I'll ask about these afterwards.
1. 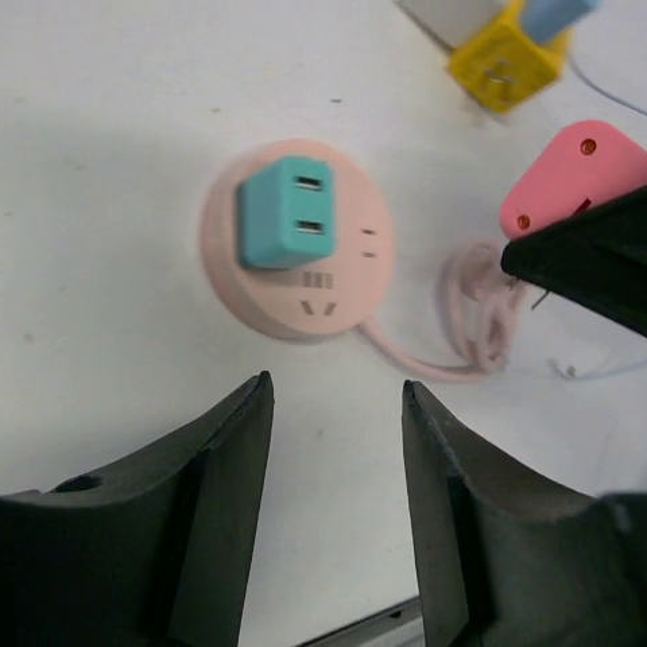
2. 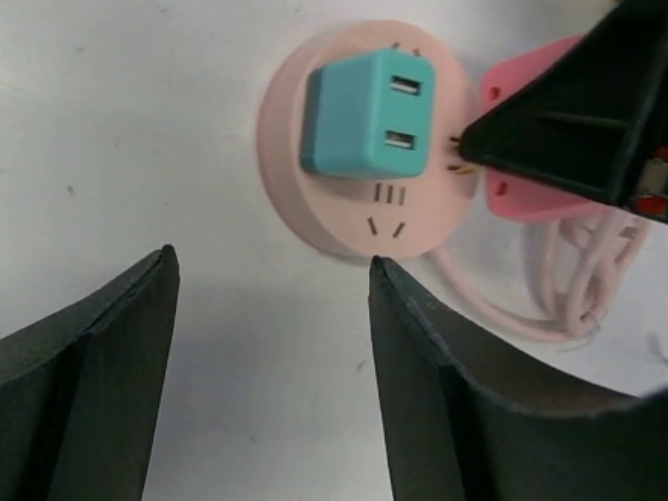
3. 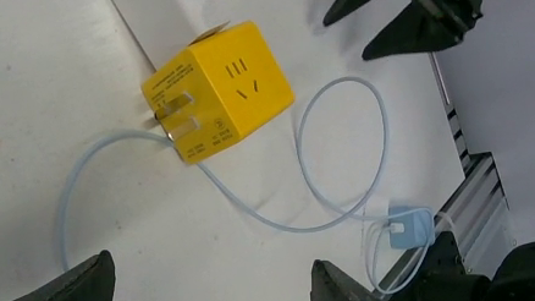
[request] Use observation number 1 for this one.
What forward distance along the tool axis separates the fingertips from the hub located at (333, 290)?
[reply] Roughly 0.106 m.
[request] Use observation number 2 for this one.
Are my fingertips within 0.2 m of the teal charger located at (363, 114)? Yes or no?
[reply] yes
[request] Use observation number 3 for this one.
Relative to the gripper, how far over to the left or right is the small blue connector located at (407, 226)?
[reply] Just about 0.180 m to the right.
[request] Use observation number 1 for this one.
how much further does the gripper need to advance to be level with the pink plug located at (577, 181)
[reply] The pink plug located at (577, 181) is 0.090 m ahead.
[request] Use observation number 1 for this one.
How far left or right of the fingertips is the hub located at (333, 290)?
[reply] My estimate is 0.008 m to the left.
